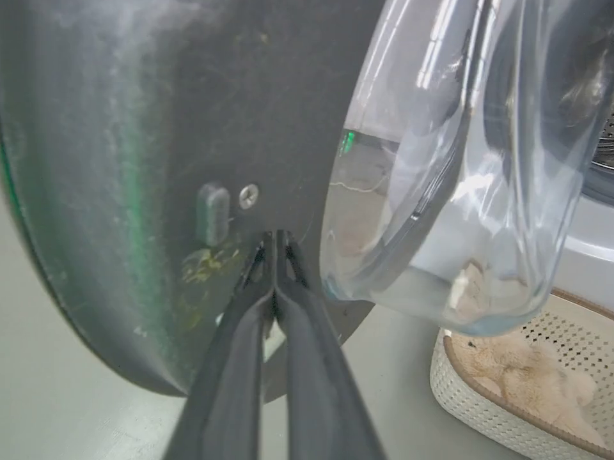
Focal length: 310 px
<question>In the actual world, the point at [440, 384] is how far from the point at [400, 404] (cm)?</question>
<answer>7.5 centimetres</answer>
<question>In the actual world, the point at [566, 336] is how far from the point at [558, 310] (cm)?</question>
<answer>5.3 centimetres</answer>
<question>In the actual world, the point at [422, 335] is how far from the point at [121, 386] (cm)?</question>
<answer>57.1 centimetres</answer>
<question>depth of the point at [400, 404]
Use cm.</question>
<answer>53.1 centimetres</answer>
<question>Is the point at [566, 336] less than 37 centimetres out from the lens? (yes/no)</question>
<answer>no</answer>
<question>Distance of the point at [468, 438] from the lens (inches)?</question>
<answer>19.5 inches</answer>
